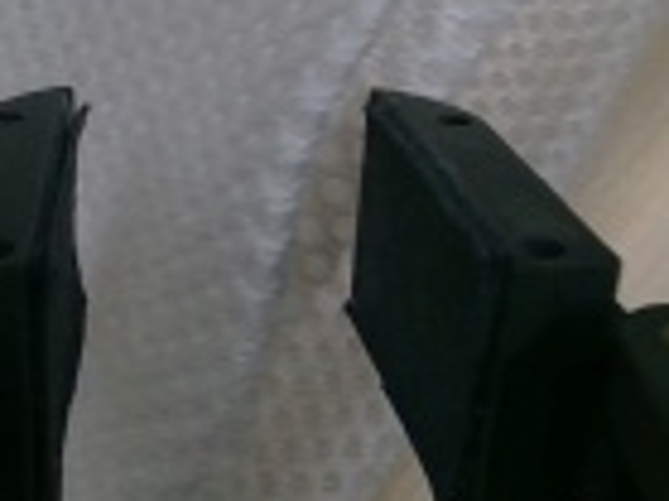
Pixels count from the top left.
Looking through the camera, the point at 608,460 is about 7.7 cm away.
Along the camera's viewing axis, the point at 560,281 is 7.6 cm out.
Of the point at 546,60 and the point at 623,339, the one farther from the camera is the point at 546,60.
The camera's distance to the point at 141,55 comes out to 11.2 cm.
